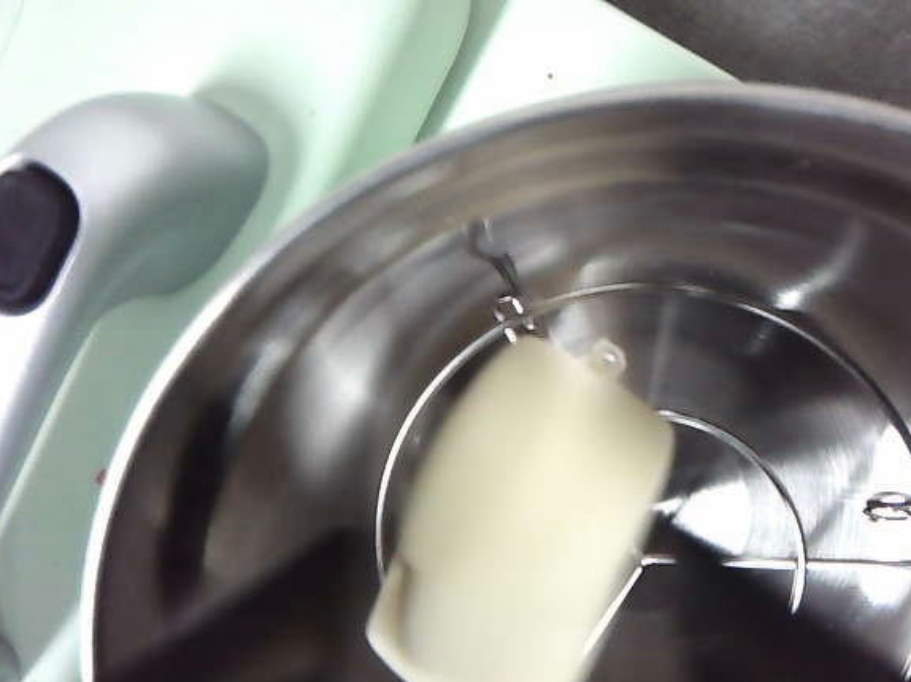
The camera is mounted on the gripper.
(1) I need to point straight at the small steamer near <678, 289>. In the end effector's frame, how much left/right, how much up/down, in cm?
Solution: right by 2.9, up by 4.1
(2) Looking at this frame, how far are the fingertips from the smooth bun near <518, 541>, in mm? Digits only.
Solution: 20
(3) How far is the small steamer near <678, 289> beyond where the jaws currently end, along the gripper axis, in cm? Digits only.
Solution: 1.8
